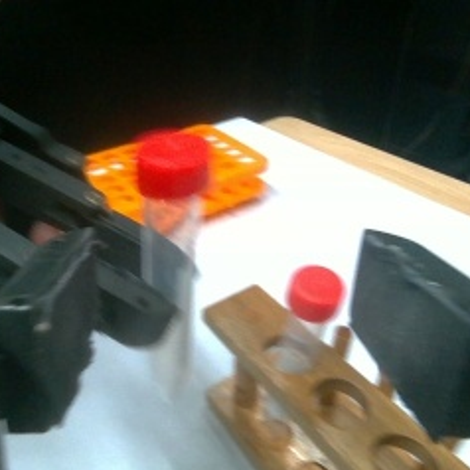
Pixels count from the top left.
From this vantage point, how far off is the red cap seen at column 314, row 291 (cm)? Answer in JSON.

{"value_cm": 15.8}

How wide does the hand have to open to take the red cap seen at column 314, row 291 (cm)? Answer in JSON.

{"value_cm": 1.7}

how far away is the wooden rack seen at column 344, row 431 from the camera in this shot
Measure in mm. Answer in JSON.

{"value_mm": 160}

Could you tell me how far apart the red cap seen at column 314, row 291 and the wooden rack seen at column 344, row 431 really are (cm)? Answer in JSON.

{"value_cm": 5.4}

